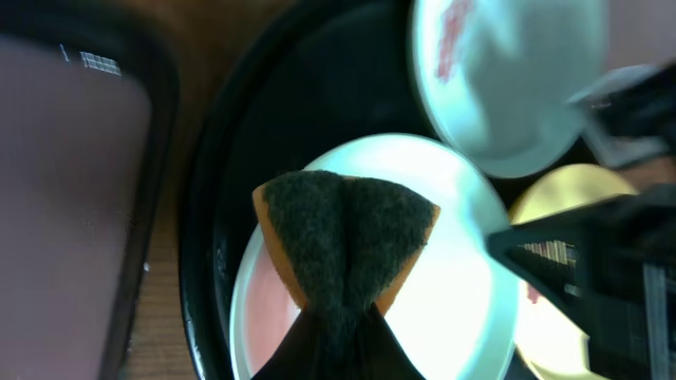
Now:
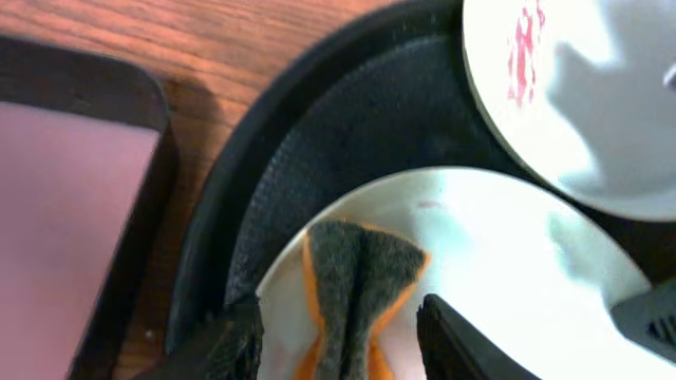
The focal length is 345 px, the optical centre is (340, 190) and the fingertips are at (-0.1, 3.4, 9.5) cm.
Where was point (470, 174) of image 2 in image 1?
[407, 141]
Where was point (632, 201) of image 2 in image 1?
[507, 160]
